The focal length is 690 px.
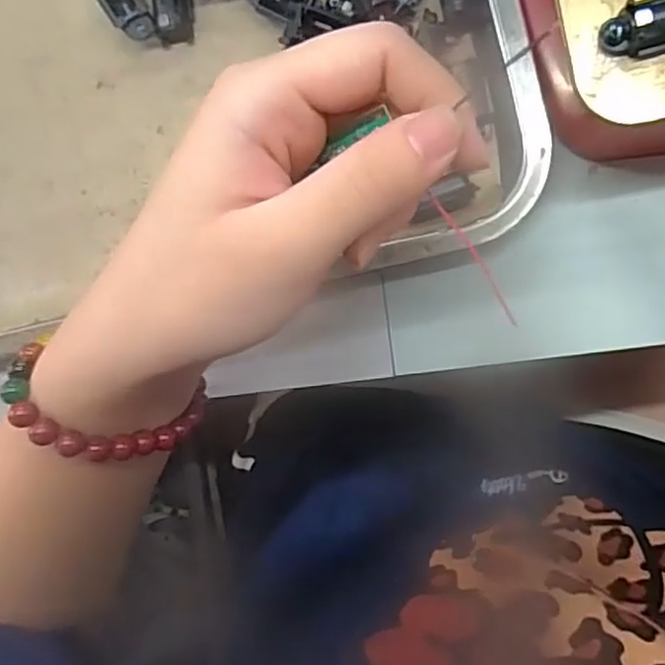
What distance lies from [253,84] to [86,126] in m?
0.189

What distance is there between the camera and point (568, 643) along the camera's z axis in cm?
20.9

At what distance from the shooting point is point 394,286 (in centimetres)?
30.7

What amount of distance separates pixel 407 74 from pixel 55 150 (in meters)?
0.217

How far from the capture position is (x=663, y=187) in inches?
10.64

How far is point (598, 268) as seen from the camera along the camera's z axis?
284 millimetres

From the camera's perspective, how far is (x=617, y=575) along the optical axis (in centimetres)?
29.6

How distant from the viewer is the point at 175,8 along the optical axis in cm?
30.2

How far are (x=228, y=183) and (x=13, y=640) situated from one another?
0.203m

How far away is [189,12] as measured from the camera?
0.305 meters

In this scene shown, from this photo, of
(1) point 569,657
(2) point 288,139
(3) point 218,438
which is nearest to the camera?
(2) point 288,139

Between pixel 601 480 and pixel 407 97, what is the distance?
373mm

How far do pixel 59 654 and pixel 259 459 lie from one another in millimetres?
279

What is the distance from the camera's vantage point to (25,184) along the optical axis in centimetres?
33.2

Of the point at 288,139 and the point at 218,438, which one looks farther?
the point at 218,438

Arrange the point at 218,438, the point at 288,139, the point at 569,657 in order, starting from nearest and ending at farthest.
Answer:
1. the point at 288,139
2. the point at 569,657
3. the point at 218,438

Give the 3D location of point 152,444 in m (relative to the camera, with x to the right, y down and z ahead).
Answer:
(-0.057, 0.034, 0.236)

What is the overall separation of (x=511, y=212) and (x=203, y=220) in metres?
0.146

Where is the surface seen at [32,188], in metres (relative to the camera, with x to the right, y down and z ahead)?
(-0.139, -0.070, 0.332)

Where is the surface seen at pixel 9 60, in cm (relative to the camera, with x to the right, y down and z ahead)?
(-15.1, -13.1, 32.9)

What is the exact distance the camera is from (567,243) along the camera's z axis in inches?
11.24
